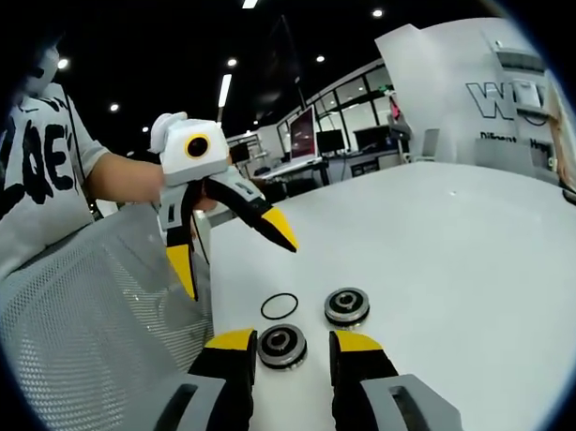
What's the depth to the spot at <262, 217>? (in mm)
194 mm.
How far away from the viewer does the spot at <345, 163> sit? (in mm)
1990 mm.
In this picture, how far from the camera is the spot at <460, 277>? (in mm)
152 mm.
Find the distance between the spot at <172, 125> and the camera. (in mm)
181 mm.
In terms of distance to the camera, which is greater: the spot at <231, 243> or the spot at <424, 266>?
The spot at <231, 243>.
The spot at <396, 210> — depth? (in mm)
379 mm.
Based on this photo, what's the distance between the spot at <262, 217> and the spot at <345, 163>? (in mm)
1984 mm.
